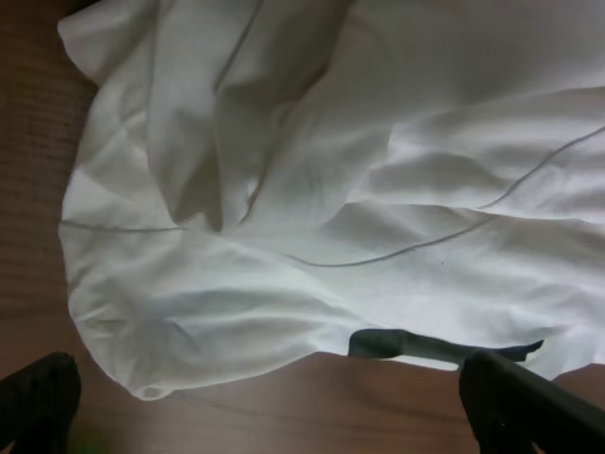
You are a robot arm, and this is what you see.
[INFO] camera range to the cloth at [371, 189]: 10.1 cm
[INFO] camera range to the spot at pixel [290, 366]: 20.3 cm
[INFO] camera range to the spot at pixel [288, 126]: 7.3 cm
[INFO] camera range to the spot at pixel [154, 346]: 12.0 cm
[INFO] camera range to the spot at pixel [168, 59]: 7.1 cm
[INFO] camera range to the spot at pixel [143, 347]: 11.9 cm
